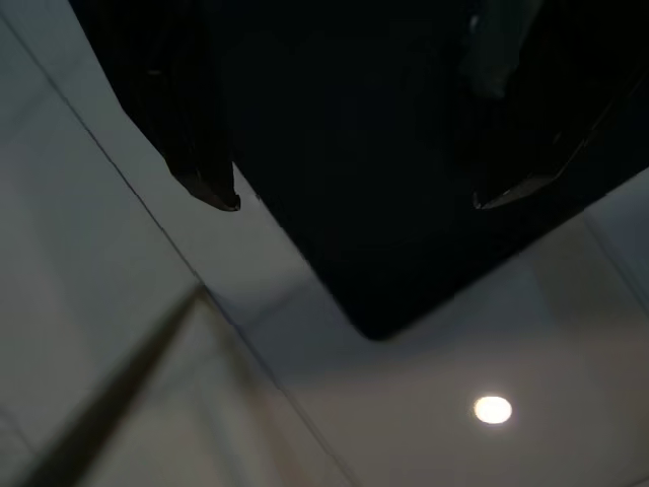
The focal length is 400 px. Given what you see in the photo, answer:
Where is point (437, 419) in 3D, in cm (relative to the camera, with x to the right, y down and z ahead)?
(19.5, 28.9, 69.8)

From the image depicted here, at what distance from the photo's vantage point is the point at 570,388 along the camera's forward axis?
647 mm

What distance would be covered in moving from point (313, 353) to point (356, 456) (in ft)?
0.688

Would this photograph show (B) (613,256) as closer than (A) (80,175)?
Yes

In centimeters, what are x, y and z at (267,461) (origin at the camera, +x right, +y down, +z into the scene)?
(-11.1, 40.2, 77.9)

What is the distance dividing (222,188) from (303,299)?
0.615m

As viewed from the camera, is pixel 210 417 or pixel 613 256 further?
pixel 210 417

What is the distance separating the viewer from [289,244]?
2.282ft

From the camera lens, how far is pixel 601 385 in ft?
2.089

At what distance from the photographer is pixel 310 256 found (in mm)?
693

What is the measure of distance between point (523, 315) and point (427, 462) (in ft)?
1.027

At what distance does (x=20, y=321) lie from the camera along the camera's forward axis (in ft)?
2.733

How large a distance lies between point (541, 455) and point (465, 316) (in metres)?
0.271

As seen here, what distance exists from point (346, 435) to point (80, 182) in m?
0.683

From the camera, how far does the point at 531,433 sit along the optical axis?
0.671 meters

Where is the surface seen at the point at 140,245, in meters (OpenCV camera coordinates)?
(-0.343, -0.014, 0.751)

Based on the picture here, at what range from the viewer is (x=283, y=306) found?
0.717 metres

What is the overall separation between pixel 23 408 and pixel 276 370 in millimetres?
587

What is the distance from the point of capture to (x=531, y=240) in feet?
2.037

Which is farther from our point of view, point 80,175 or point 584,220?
point 80,175

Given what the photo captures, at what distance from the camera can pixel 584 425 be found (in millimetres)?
654
